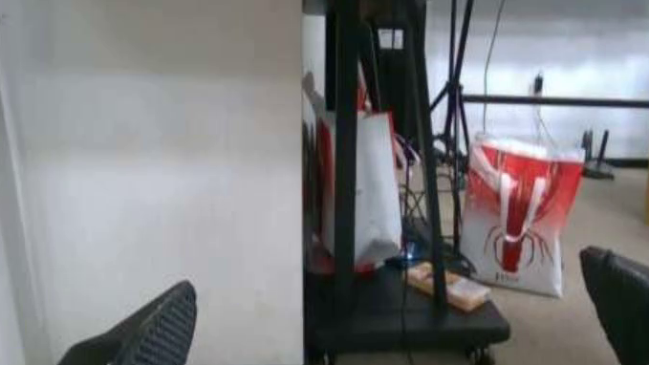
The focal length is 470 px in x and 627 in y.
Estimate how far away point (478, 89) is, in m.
2.871
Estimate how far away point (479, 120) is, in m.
2.822
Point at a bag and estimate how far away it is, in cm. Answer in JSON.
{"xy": [523, 184], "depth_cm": 124.1}
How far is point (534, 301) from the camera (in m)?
1.256
